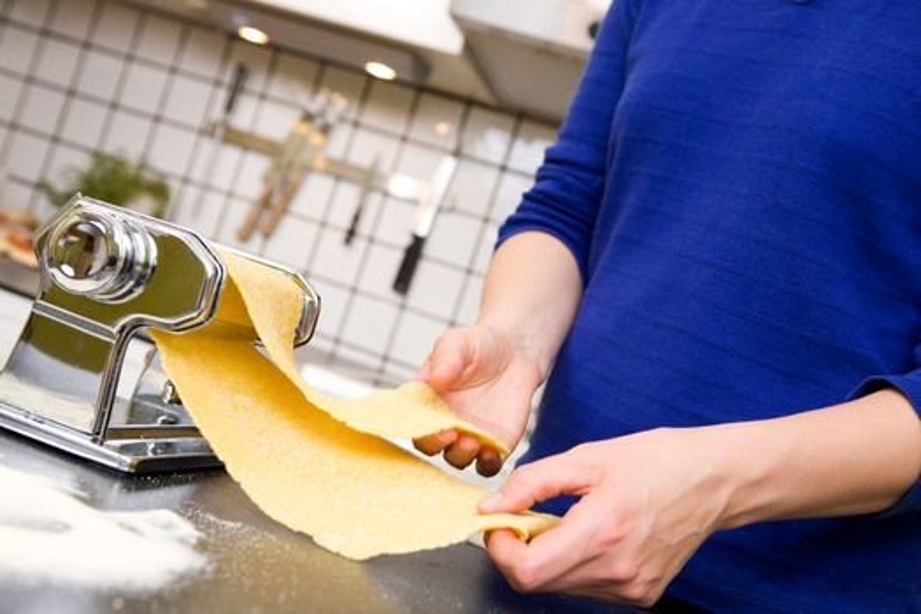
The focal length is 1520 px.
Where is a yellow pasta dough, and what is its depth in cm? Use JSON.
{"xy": [321, 434], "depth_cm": 108.7}
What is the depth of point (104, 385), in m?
1.071
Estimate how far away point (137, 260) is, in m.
1.034
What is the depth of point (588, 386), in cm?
139.9
